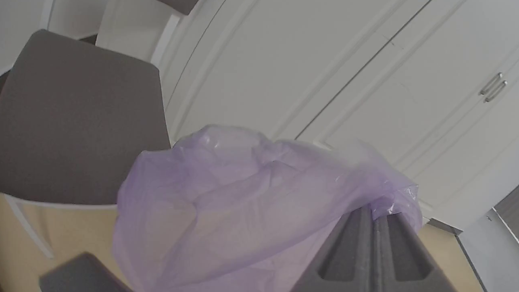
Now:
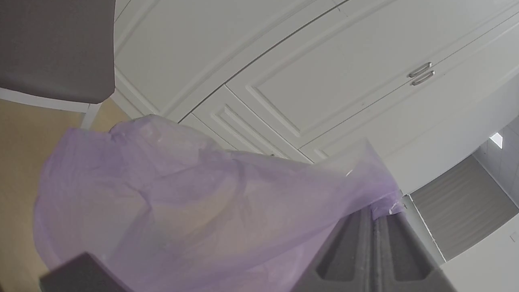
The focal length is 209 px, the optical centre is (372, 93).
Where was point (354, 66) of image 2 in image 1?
[421, 98]
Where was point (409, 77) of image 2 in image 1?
[481, 94]
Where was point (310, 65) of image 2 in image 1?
[375, 108]
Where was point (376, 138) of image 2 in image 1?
[456, 165]
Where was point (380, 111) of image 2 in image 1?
[457, 137]
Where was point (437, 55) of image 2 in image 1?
[505, 63]
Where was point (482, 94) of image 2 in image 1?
out of view
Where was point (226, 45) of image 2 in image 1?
[285, 106]
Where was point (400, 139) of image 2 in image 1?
[481, 160]
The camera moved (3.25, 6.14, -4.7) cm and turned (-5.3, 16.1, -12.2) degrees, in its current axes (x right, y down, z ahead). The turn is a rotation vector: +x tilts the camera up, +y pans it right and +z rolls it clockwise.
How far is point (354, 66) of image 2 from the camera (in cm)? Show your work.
Same point in image 1: (421, 98)
Lens distortion: small
With the camera's turn undone = (421, 98) rotated by (5.3, -16.1, 12.2) degrees = (362, 83)
Parallax in y = 83 − 66 = 17 px
Pixels from centre = 83 − 93 = -10 px
Depth = (focal length × move down − pixels from centre × move ahead) / parallax = (209 × 6.14 − (-10) × (-4.7)) / 17 = (1283.26 − 47) / 17 = 1236.26 / 17 = 72.7 cm
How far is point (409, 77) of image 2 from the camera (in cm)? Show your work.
Same point in image 1: (481, 94)
Lens distortion: too large to triangulate
Depth ≈ 82.6 cm
